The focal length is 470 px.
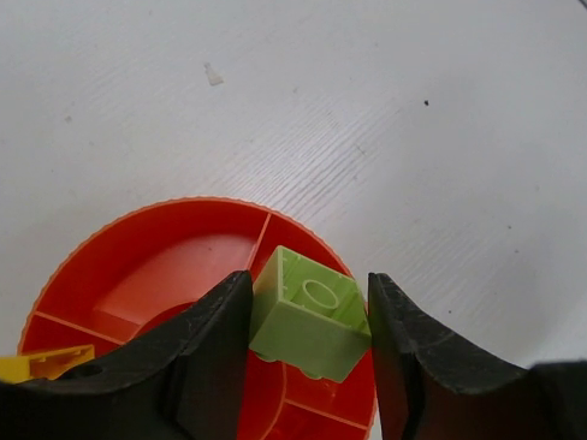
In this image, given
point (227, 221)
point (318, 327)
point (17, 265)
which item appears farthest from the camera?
point (17, 265)

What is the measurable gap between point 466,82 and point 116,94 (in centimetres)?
24.0

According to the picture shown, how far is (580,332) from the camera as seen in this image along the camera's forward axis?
0.312 m

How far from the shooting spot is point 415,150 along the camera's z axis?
0.322 m

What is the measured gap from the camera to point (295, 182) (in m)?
0.310

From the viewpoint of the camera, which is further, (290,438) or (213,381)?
(290,438)

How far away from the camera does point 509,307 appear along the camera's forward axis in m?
0.310

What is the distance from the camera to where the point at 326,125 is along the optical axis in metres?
0.319

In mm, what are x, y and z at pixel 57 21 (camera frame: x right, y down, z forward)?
(-151, -127, 313)

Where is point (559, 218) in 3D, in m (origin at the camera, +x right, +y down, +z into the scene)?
(0.192, -0.001, 0.325)

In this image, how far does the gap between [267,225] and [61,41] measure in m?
0.206

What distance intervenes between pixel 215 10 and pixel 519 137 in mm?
231

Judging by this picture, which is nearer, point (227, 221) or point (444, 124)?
point (227, 221)

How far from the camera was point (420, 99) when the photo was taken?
0.329m

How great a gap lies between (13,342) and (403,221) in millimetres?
247

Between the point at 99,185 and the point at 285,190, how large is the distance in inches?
4.52

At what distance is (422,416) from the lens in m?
0.065

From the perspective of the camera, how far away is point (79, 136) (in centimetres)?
30.2

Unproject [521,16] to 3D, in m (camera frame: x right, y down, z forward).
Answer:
(0.175, -0.156, 0.350)

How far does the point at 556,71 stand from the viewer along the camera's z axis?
345mm

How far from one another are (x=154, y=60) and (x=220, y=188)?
3.74 inches

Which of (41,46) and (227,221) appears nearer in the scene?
(227,221)

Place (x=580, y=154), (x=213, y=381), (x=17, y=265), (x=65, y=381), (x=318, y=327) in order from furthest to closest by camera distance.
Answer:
(x=580, y=154) > (x=17, y=265) > (x=318, y=327) > (x=213, y=381) > (x=65, y=381)
